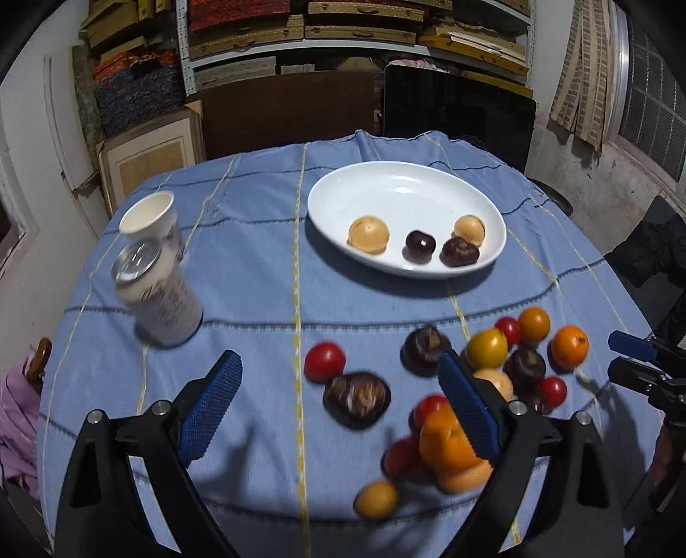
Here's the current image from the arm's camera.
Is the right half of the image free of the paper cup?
yes
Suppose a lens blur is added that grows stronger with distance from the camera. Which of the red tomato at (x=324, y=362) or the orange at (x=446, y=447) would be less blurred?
the orange
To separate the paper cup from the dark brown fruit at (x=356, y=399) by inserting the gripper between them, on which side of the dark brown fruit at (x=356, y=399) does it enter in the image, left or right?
left
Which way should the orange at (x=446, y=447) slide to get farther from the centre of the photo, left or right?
right
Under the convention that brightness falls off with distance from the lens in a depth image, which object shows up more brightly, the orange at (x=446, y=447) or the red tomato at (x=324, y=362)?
the orange
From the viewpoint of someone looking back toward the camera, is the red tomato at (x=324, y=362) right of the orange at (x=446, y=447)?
yes
